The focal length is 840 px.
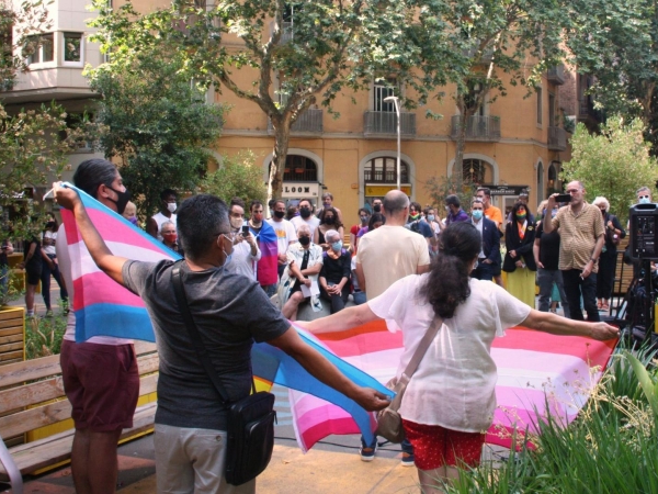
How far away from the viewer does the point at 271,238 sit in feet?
36.7

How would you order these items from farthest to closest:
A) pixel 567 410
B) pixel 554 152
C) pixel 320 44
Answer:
pixel 554 152 > pixel 320 44 > pixel 567 410

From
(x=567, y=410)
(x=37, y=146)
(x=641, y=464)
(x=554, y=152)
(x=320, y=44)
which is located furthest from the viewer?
(x=554, y=152)

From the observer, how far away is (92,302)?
4314 millimetres

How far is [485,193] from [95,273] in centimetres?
1141

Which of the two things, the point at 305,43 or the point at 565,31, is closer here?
the point at 305,43

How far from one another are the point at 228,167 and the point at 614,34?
17162mm

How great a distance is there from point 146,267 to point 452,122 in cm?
3798

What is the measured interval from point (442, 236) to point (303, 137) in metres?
34.4

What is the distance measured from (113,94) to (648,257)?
18332 millimetres

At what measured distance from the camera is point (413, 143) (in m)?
39.9

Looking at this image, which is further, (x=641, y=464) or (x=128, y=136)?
(x=128, y=136)

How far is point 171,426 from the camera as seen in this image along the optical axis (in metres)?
3.30

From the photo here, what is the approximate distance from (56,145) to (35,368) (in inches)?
104

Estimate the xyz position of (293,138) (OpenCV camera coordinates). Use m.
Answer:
(-1.60, -4.86, 37.99)

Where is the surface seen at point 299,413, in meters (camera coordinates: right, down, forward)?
(-0.16, 0.91, 4.63)

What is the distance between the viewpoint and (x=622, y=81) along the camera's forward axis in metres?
38.6

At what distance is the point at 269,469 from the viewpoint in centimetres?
597

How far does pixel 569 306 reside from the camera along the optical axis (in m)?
10.0

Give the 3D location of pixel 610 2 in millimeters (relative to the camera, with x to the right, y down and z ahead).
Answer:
(10143, -8802, 30044)

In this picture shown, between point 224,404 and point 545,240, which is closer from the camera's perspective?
point 224,404

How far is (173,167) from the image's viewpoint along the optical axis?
23.7m

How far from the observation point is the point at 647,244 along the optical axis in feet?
28.4
